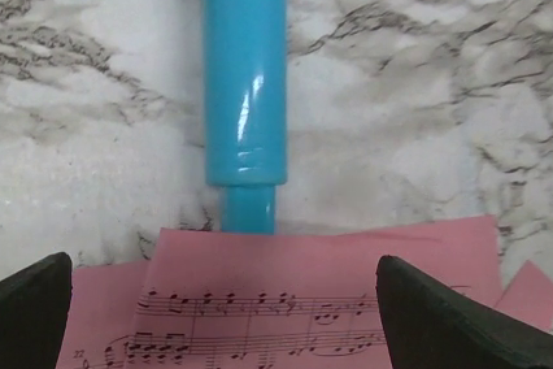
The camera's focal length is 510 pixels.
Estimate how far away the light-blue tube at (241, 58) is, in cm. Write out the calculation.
Real span ~ 3.0 cm
Edge pixels: (203, 59), (284, 58)
Span in the image = sqrt((284 - 203)**2 + (59 - 58)**2) = 81 px
Distance = focal length * real span / span in the image = 510 * 3.0 / 81 = 18.9 cm
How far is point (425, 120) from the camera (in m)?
0.229
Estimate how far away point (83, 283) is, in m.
0.203
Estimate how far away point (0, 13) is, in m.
0.200
